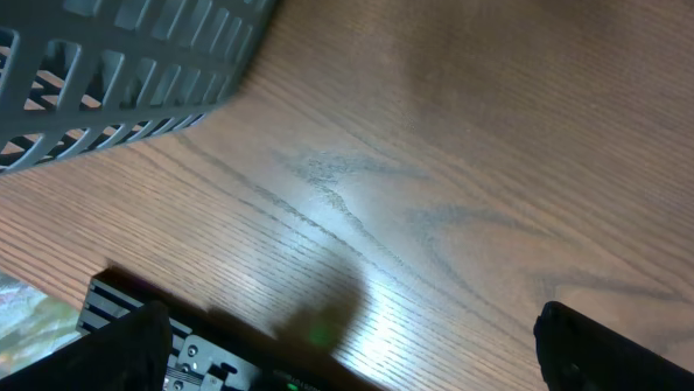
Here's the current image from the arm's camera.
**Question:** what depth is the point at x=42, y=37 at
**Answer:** It's about 12 cm away.

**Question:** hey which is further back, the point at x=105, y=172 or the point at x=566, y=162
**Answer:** Looks like the point at x=105, y=172.

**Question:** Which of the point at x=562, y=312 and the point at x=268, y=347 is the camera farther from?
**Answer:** I'd go with the point at x=268, y=347.

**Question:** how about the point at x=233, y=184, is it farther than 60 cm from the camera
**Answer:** no

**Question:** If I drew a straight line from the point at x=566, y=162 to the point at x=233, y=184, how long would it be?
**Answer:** Just about 27 cm.

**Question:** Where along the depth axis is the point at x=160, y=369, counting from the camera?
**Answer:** It's roughly 9 cm from the lens.

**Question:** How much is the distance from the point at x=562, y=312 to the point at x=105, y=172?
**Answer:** Best guess: 37 cm.

